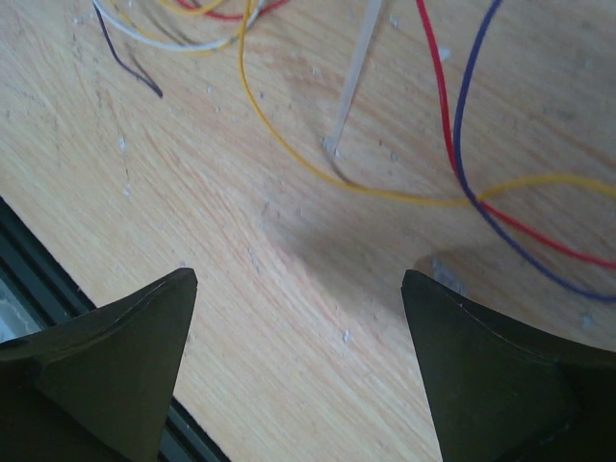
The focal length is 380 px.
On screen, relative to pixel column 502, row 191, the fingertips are lower.
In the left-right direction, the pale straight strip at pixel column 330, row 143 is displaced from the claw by 14 millimetres right.
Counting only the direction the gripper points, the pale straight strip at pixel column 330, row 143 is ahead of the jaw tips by 52 millimetres.
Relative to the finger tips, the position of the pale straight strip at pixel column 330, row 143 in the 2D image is higher.
